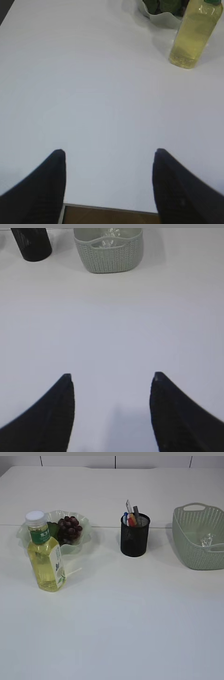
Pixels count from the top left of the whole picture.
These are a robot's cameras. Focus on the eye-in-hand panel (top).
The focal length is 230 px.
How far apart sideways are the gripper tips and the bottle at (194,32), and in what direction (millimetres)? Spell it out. one hundred sixty-six millimetres right
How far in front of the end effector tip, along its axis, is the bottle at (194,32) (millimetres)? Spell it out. three hundred fifty-nine millimetres
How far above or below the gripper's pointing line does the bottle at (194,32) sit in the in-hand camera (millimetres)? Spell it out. forty-two millimetres up
